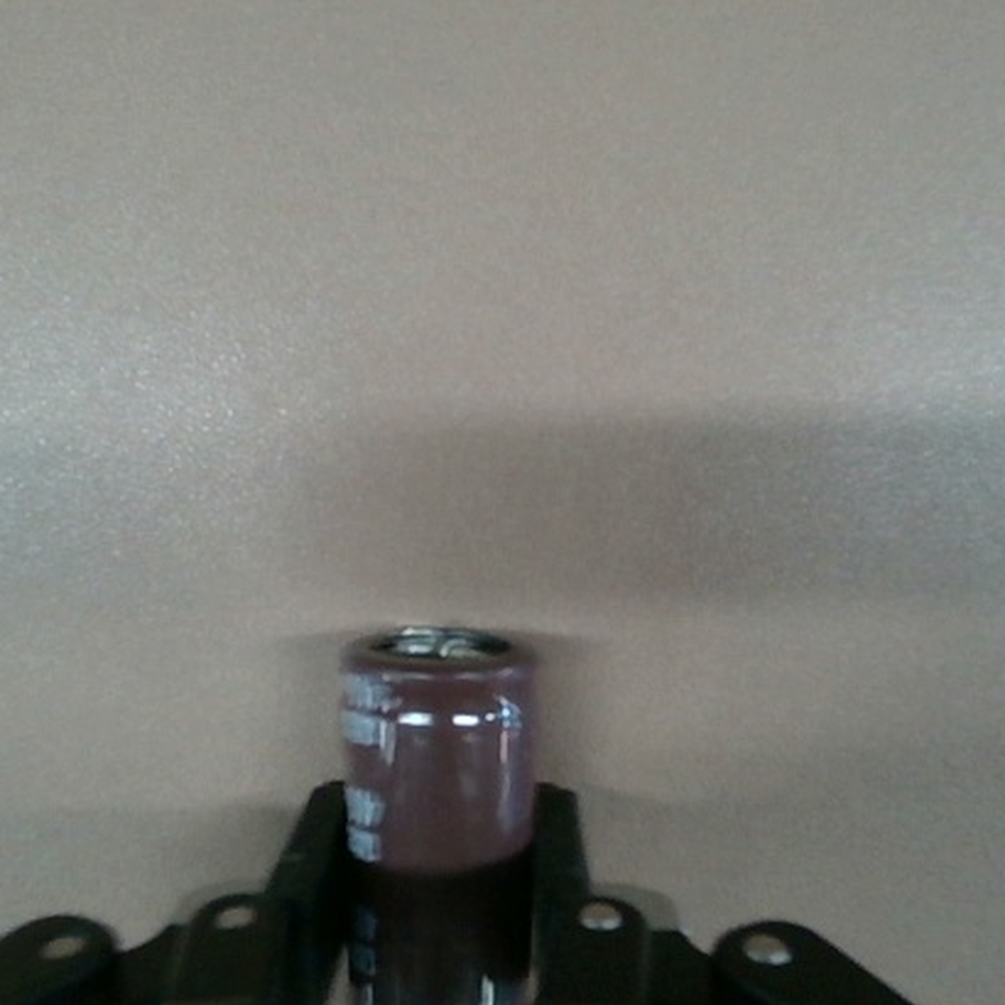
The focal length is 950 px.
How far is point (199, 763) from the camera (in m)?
0.158
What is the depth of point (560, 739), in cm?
15.8
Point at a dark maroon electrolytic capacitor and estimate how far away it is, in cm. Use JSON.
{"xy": [435, 709], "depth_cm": 13.0}
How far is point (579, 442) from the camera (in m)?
0.155
